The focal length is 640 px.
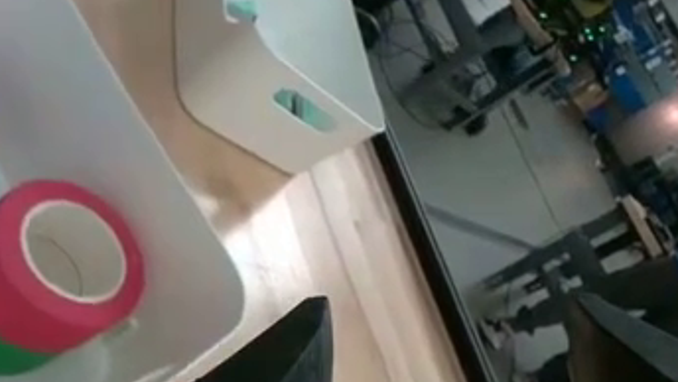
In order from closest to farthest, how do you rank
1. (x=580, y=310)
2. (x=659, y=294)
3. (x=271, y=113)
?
(x=580, y=310), (x=271, y=113), (x=659, y=294)

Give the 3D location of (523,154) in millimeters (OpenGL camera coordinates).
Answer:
(1351, 267, -4597)

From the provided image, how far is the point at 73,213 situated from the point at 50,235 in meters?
0.012

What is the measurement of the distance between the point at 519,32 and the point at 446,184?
966 millimetres

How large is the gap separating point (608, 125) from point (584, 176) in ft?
1.272

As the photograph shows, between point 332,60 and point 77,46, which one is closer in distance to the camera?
point 77,46

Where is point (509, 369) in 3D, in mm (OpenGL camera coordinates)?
(802, -836, -2906)

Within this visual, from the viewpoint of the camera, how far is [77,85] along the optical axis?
28.5cm

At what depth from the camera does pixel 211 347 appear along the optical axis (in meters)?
0.237

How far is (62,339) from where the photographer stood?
238mm

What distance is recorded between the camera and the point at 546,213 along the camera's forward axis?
14.548ft

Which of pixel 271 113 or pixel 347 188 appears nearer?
pixel 271 113

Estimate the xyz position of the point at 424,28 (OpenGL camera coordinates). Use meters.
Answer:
(0.524, 0.975, -3.877)

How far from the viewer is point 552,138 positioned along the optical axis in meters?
4.516

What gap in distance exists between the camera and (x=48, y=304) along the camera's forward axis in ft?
0.748

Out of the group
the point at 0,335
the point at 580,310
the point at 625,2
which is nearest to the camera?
the point at 580,310

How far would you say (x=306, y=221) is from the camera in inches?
19.70

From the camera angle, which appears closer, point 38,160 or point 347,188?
point 38,160

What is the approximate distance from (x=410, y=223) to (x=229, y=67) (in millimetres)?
279

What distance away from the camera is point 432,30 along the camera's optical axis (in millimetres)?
3838

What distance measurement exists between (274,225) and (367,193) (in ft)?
0.540

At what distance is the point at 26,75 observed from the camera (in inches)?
11.48

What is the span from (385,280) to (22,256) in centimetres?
35.4
